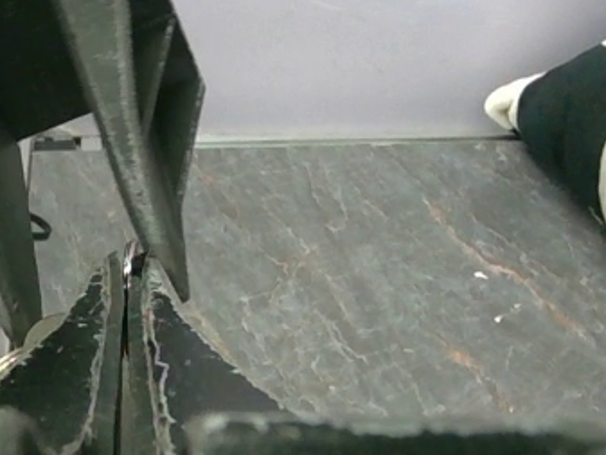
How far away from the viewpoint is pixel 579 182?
0.728m

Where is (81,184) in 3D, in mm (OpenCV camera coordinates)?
(-206, -40, 702)

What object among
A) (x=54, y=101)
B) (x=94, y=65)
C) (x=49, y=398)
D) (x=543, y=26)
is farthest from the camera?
(x=543, y=26)

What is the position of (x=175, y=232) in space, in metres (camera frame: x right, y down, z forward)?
(-0.029, 0.001, 0.176)

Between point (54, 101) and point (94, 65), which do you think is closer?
point (94, 65)

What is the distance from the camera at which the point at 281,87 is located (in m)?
0.846

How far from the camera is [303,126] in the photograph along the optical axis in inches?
34.83

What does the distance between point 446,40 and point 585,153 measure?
0.694 ft

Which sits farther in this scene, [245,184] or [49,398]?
[245,184]

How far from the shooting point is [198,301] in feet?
2.032

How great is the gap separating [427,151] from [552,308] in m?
0.209

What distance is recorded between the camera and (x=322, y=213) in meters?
0.722

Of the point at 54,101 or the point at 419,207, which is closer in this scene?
the point at 54,101

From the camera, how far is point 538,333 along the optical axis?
0.654 m

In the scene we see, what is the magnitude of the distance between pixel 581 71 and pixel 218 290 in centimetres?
36.6

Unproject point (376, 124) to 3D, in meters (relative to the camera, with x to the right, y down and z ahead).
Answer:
(0.078, -0.116, 0.906)

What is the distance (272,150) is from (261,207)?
8.9 cm

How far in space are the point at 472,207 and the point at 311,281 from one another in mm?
188

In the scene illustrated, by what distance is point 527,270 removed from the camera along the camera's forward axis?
70.6cm

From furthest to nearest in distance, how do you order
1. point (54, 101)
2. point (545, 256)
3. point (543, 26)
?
point (543, 26) → point (545, 256) → point (54, 101)

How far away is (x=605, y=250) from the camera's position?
740 millimetres

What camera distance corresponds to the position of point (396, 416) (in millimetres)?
573

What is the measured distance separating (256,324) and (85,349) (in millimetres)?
520
